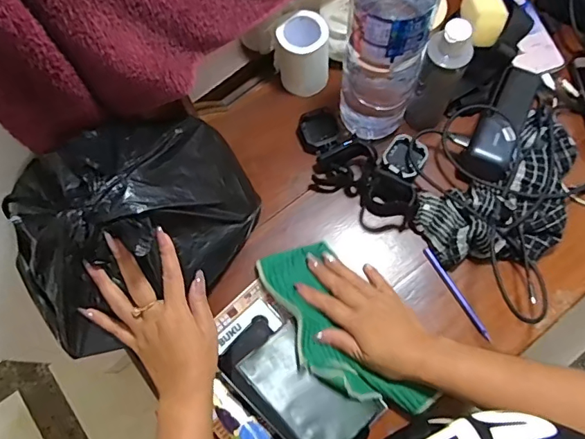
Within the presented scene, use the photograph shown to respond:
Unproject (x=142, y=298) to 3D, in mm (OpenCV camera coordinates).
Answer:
(-148, 78, 471)

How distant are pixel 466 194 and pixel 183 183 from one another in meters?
0.35

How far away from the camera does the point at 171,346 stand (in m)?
0.47

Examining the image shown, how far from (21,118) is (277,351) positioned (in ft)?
1.14

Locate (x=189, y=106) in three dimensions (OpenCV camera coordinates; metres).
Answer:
(-0.135, -0.147, 0.624)

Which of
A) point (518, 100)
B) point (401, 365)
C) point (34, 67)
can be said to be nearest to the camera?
point (34, 67)

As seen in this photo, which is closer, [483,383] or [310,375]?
[483,383]

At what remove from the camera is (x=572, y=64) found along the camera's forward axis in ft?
2.20

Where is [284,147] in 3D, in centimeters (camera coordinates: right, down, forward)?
(-1.0, -9.9, 65.3)

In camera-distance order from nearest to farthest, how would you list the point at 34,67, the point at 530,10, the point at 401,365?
the point at 34,67, the point at 401,365, the point at 530,10

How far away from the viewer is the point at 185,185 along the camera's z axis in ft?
1.61

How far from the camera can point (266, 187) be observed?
636 millimetres

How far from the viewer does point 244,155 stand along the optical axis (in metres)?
0.64

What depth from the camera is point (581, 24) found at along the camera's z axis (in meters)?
0.67

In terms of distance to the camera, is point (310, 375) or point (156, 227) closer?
point (156, 227)

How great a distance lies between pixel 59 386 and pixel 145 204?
47.30 inches

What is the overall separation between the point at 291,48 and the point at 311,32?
3.5 cm

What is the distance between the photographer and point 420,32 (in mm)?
454

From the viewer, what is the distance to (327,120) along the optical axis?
2.132ft

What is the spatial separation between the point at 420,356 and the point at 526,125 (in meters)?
0.34

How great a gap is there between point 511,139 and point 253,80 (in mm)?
368

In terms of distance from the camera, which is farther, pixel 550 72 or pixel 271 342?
pixel 550 72

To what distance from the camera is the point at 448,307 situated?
1.895 feet
